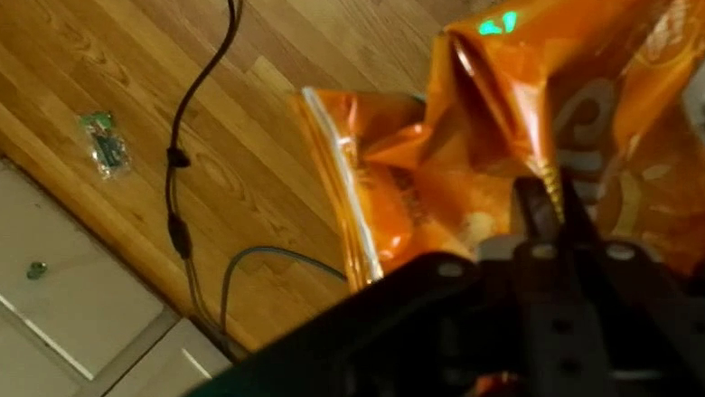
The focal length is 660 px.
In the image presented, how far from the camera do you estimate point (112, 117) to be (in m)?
1.420

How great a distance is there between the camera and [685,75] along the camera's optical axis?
0.446 ft

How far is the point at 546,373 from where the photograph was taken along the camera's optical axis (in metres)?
0.086

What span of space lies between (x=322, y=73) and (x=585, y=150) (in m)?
1.119

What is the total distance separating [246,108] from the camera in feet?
4.327

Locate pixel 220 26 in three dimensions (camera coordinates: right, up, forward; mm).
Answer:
(-248, 326, 1267)

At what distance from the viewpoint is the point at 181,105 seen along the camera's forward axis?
1361mm

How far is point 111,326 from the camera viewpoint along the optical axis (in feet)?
4.711

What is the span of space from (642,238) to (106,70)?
1.378m

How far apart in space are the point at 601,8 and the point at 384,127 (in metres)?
0.058

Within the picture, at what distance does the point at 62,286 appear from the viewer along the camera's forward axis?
1.416m

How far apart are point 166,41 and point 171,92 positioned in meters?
0.103

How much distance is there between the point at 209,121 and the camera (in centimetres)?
135.6

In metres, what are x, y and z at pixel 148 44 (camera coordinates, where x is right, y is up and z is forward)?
(-0.395, 0.302, 1.329)

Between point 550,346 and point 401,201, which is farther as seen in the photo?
point 401,201

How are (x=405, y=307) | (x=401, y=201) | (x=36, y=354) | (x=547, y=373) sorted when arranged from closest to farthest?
1. (x=547, y=373)
2. (x=405, y=307)
3. (x=401, y=201)
4. (x=36, y=354)

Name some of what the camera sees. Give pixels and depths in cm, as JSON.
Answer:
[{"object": "packet", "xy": [572, 95], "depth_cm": 14.3}]

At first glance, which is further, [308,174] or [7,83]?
[7,83]
